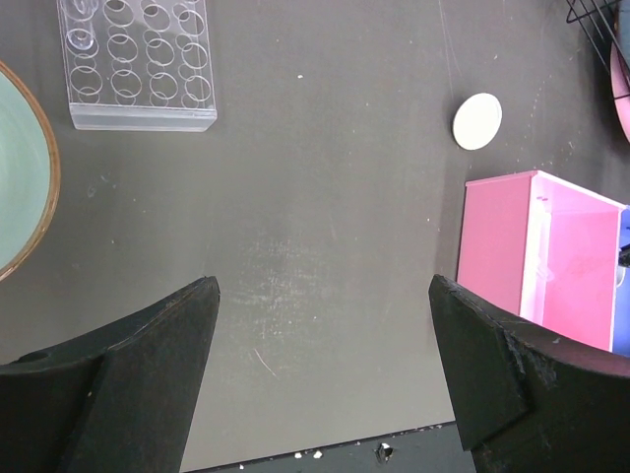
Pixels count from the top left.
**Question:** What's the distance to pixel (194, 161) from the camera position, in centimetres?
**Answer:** roughly 25.5 centimetres

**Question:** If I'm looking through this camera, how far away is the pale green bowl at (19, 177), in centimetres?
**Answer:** roughly 17.9 centimetres

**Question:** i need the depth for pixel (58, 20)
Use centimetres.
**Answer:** roughly 21.8 centimetres

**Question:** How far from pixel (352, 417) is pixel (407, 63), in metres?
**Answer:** roughly 0.310 metres

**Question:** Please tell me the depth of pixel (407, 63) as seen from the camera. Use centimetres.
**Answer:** roughly 34.3 centimetres

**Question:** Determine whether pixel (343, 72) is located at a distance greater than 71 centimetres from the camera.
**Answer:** no

